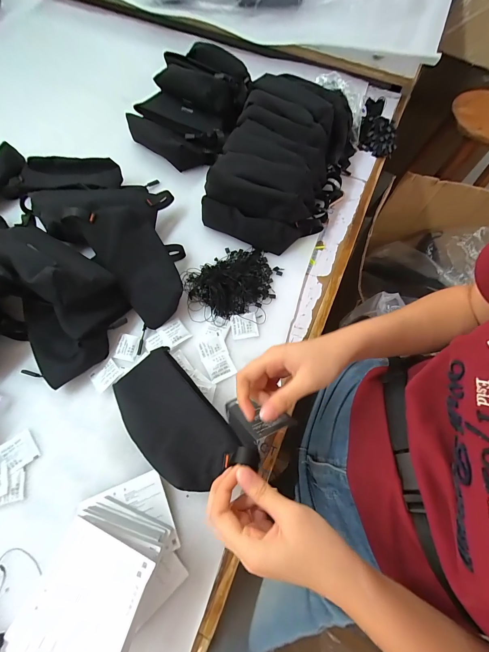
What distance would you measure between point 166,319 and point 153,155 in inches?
14.88

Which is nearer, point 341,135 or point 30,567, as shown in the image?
point 30,567

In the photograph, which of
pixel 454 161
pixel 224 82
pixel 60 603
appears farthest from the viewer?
pixel 454 161

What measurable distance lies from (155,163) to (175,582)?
2.250 feet

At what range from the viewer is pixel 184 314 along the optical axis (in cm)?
44.2

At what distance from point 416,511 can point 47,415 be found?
17.77 inches

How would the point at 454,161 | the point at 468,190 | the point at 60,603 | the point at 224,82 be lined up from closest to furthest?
1. the point at 60,603
2. the point at 224,82
3. the point at 468,190
4. the point at 454,161

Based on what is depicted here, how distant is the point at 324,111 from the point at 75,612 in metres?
0.75

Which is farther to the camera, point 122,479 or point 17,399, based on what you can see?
point 17,399

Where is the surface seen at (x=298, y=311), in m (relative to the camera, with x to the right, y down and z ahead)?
(0.089, -0.024, 0.451)

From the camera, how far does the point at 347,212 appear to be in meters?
0.54

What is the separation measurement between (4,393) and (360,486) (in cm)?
47.7

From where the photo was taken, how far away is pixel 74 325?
37.6cm

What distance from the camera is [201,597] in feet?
1.01

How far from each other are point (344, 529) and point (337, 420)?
0.406ft

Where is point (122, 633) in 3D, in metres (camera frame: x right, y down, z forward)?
(-0.108, 0.272, 0.242)

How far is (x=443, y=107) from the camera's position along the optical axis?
1.09 metres

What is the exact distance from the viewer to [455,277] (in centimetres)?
85.1

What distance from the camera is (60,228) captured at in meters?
0.44

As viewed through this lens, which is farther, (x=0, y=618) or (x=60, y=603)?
(x=0, y=618)

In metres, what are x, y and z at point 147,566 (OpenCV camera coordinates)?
(-0.090, 0.224, 0.256)

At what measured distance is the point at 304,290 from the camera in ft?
1.54

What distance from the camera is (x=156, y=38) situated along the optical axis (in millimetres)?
715
